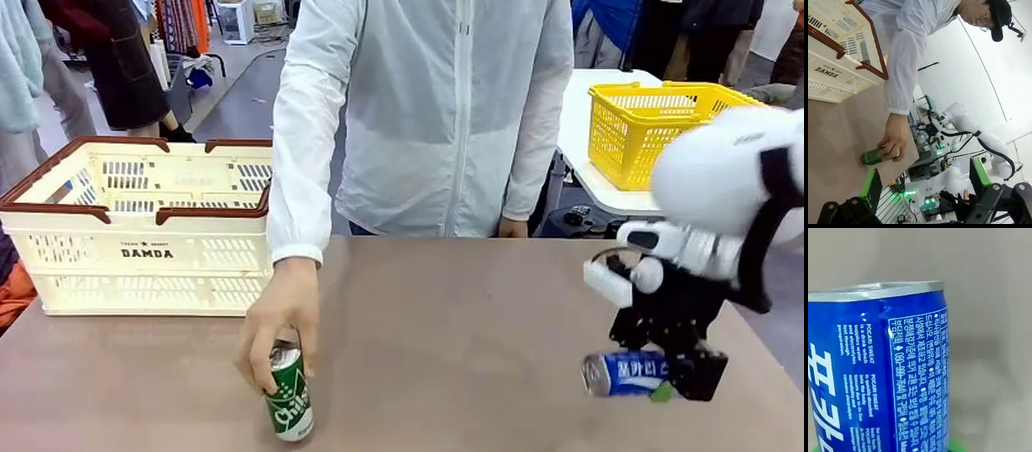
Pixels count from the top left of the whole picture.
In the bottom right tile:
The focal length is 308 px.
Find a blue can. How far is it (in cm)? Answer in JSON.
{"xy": [880, 408], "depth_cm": 9.3}
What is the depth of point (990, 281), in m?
0.222
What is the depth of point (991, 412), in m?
0.234
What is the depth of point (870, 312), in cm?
8.9
